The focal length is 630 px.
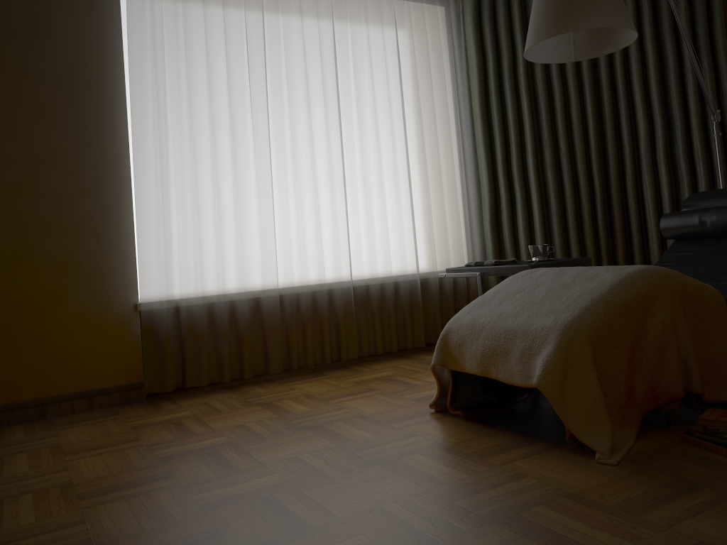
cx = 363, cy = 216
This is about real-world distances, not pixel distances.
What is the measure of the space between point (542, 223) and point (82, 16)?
2811mm

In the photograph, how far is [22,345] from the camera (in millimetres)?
2831

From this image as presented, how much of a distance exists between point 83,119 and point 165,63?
489 millimetres

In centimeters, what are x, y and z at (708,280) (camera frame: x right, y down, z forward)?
(144, 27, 263)

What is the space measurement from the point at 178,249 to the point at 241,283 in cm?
36

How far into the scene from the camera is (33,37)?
2.97 meters

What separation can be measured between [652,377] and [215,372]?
2.07 metres

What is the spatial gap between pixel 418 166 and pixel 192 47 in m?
1.51

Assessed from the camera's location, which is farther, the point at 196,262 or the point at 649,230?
the point at 649,230

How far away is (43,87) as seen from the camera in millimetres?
2972

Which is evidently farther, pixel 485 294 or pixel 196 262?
pixel 196 262

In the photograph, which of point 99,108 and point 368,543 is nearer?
point 368,543

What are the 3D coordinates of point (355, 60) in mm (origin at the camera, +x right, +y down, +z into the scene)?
(-49, -925, 3729)

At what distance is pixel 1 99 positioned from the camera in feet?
9.45

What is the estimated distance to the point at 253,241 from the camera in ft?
11.0

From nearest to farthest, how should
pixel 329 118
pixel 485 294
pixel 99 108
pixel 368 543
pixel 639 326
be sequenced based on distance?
pixel 368 543 < pixel 639 326 < pixel 485 294 < pixel 99 108 < pixel 329 118

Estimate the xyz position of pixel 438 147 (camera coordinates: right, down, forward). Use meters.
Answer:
(0.47, -0.43, 3.96)

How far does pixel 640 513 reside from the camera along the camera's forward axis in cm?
141

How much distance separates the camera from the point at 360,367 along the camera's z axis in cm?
349

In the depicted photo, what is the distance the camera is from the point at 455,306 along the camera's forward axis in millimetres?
3964

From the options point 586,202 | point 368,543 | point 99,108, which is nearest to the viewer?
point 368,543

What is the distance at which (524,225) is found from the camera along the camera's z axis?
12.9 ft

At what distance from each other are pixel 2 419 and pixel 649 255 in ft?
11.8
